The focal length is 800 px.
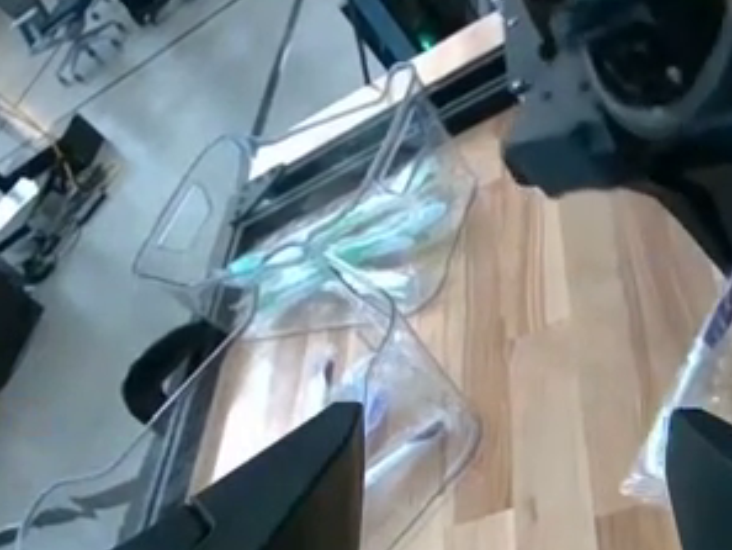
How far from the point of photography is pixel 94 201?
167.21 inches

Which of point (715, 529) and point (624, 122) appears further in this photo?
point (624, 122)

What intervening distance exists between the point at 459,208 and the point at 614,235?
146mm

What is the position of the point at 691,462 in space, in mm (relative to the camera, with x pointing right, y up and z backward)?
(40, -23, -93)

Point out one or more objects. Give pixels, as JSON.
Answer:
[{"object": "clear-wrapped toothbrush", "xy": [706, 368]}]

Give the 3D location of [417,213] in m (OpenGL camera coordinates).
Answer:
(0.042, 0.047, -0.621)

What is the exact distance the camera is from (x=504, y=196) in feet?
1.99

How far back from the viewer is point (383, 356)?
56.4 cm

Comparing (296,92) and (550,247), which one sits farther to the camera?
(296,92)

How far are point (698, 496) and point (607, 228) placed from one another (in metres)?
0.44

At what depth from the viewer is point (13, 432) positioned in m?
3.06

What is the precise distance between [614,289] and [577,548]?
0.16 meters

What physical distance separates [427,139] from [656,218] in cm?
21.0

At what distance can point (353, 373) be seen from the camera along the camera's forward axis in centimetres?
58.0

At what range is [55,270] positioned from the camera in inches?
156.33

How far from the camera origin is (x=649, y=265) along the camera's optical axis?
0.47 metres

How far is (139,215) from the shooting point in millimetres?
3747

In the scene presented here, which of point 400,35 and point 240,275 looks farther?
point 400,35
